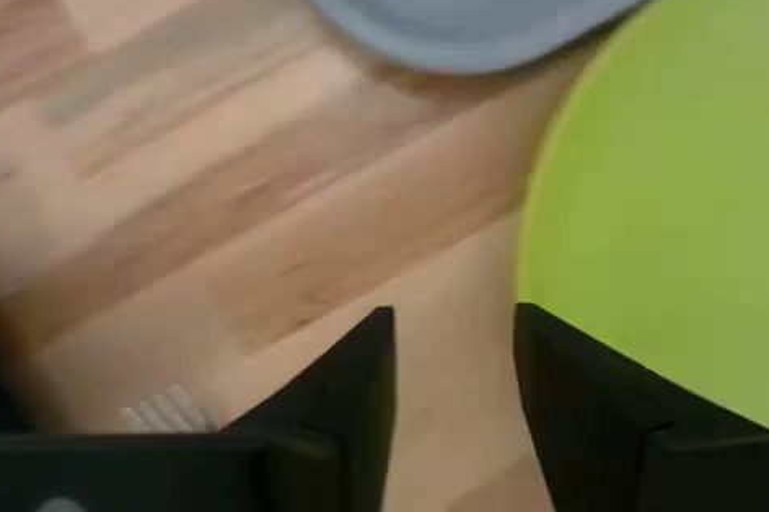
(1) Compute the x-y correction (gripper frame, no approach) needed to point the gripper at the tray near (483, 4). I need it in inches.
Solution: 0.8 in right / 2.8 in up
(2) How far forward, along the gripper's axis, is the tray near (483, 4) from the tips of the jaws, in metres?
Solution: 0.136 m
